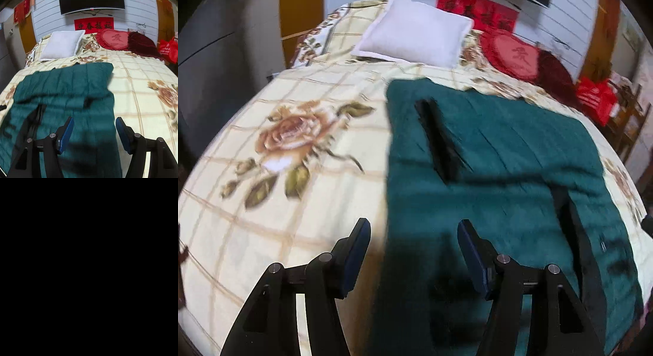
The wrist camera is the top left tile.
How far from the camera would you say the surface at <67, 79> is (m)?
0.263m
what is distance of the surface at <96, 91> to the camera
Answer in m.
0.233m
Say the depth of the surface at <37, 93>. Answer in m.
0.234m
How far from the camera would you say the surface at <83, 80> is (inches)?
10.0in
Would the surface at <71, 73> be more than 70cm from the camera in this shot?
No
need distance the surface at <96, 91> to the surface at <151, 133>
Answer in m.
0.198m
